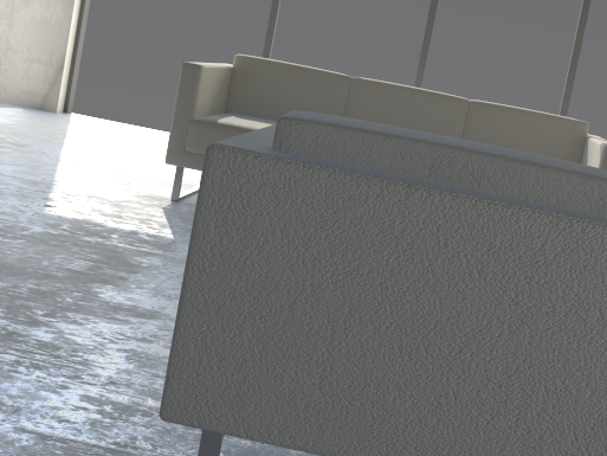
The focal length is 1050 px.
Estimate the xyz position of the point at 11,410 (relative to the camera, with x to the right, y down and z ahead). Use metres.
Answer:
(-0.54, 0.33, 2.01)

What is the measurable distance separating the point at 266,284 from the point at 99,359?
89 centimetres

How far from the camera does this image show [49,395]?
6.94 ft

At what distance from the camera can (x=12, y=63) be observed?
23.0ft

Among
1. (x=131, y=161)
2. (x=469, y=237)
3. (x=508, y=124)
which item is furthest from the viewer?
(x=131, y=161)

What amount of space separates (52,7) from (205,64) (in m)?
2.74

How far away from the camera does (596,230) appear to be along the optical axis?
1513mm

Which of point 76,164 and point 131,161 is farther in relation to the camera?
point 131,161

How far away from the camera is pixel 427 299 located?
1.57m

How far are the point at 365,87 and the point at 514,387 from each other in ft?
11.4

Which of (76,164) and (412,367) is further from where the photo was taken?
(76,164)

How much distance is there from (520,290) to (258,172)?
43cm

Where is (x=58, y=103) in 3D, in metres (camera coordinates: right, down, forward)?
(-1.61, -0.82, 7.00)

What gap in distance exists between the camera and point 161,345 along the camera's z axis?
255 cm

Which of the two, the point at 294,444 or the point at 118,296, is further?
the point at 118,296

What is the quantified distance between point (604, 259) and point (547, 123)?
11.2ft

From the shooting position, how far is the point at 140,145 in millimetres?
6179

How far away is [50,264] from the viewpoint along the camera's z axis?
310 cm

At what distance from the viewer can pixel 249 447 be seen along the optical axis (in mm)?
2028

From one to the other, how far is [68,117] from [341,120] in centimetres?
547

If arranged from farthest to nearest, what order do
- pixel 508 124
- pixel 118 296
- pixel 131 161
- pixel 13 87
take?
pixel 13 87 > pixel 131 161 > pixel 508 124 > pixel 118 296

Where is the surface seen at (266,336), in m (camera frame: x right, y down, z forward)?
(-0.05, 0.16, 1.61)

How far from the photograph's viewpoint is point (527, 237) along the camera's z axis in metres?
1.53
